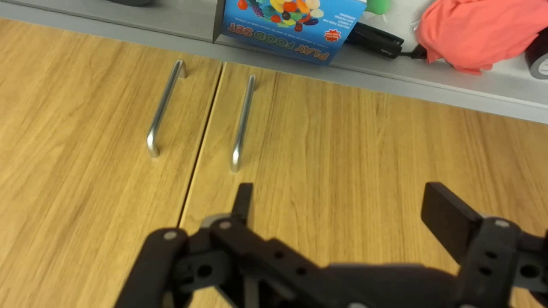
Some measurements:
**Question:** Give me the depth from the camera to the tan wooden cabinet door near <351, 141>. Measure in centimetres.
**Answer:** 33.9 centimetres

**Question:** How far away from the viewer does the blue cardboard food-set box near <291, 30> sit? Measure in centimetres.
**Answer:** 70.9 centimetres

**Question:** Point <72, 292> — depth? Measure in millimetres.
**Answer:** 237 millimetres

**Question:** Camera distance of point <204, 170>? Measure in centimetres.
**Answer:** 30.0 centimetres

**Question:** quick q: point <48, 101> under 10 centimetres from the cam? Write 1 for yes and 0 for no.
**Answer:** 0

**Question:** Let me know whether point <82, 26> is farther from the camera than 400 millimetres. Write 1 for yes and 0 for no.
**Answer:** 1

